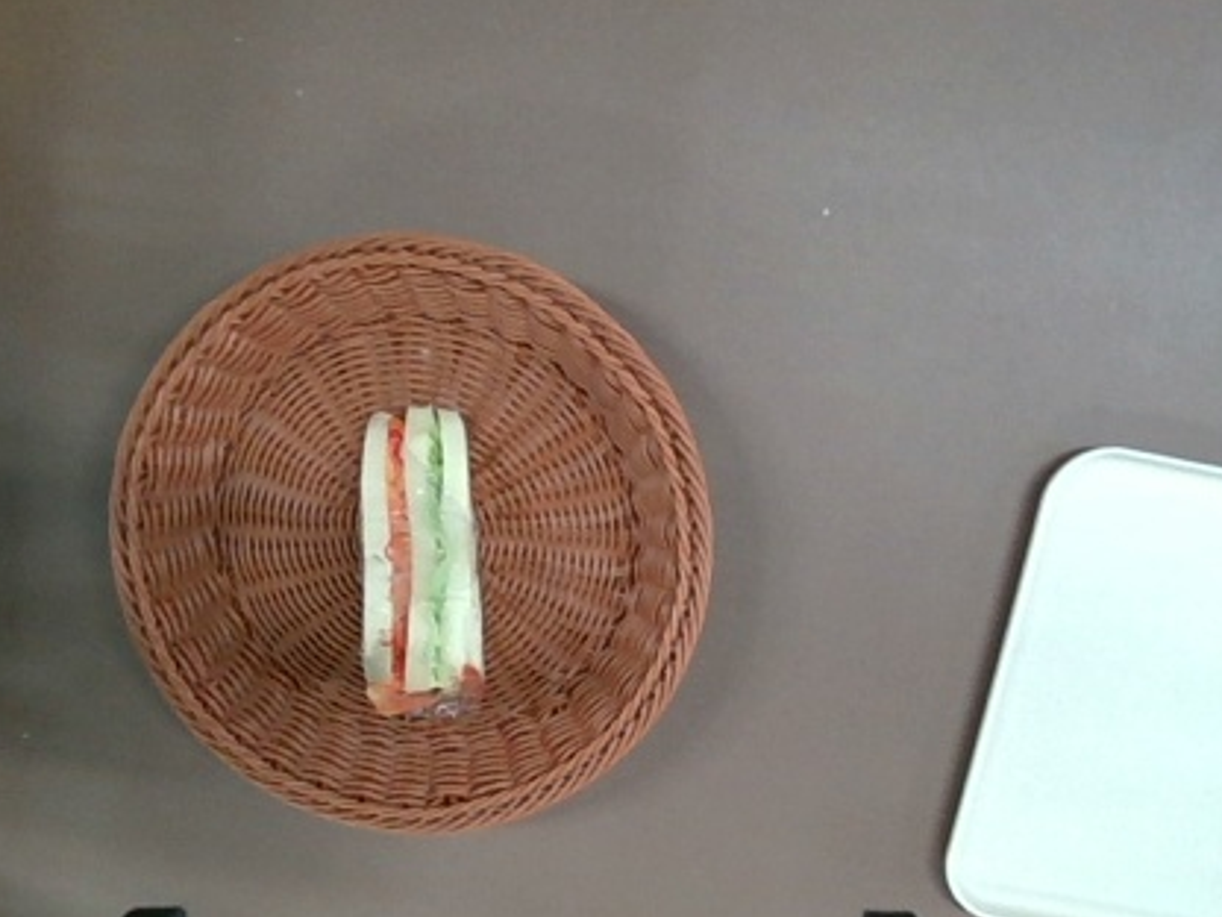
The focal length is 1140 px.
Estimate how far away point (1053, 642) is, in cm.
59.8
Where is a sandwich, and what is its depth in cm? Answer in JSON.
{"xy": [415, 562], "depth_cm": 51.1}
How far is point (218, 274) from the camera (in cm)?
57.8
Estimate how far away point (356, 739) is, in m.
0.603
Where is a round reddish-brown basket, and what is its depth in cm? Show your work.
Pixel: (227, 695)
Edge pixels: (110, 533), (712, 533)
Span in the image = 712 − 110 = 602 px
Real span ≈ 29.2 cm
Distance = focal length × real span ÷ span in the image = 1140 × 29.2 ÷ 602 = 55.3 cm
